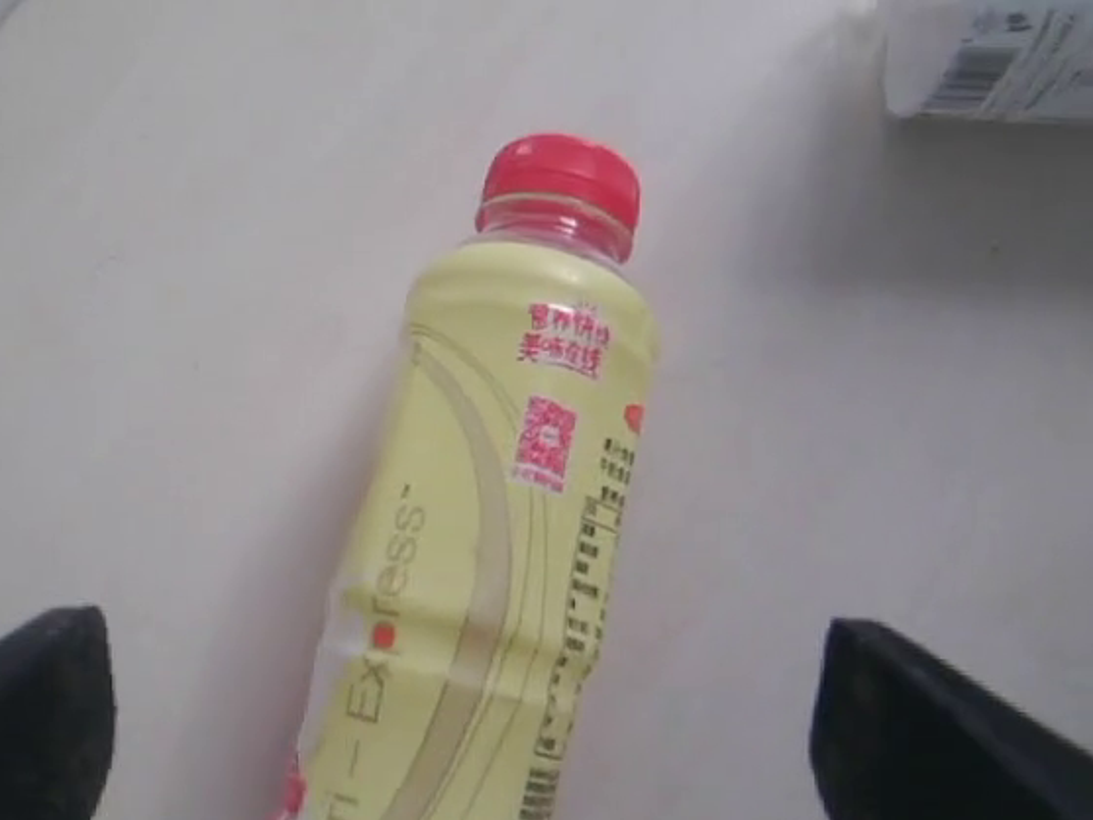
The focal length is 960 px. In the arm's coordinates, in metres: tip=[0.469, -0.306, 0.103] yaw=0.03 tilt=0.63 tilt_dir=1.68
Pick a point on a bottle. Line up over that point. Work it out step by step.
Bottle: at (462, 638)
Where the gripper would land: (495, 687)
Gap right in the picture ≈ -0.006 m
Gap up in the picture ≈ 0.009 m
Picture right, in the arm's axes = (cos(yaw), sin(yaw)) = (cos(0.03), sin(0.03)) = (1.000, 0.030)
Picture up, in the arm's axes = (-sin(yaw), cos(yaw)) = (-0.030, 1.000)
Move = gap right × picture right + gap up × picture up = -0.006 × (1.000, 0.030) + 0.009 × (-0.030, 1.000) = (-0.006, 0.009) m
Target = tip + move = (0.469, -0.306) + (-0.006, 0.009) = (0.463, -0.297) m
Distance to move = √((-0.006)² + 0.009²) = 0.011 m
Lined up before the move (within 0.02 m)? 0.011 < 0.02, so yes
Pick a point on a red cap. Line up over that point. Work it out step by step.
Red cap: at (562, 165)
Where the gripper would land: (495, 687)
Gap right in the picture ≈ 0.017 m
Gap up in the picture ≈ 0.121 m
Picture right, in the arm's axes = (cos(yaw), sin(yaw)) = (cos(0.03), sin(0.03)) = (1.000, 0.030)
Picture up, in the arm's axes = (-sin(yaw), cos(yaw)) = (-0.030, 1.000)
Move = gap right × picture right + gap up × picture up = 0.017 × (1.000, 0.030) + 0.121 × (-0.030, 1.000) = (0.013, 0.122) m
Target = tip + move = (0.469, -0.306) + (0.013, 0.122) = (0.482, -0.184) m
Distance to move = √(0.013² + 0.122²) = 0.123 m
Lined up before the move (within 0.02 m)? 0.123 ≥ 0.02, so no
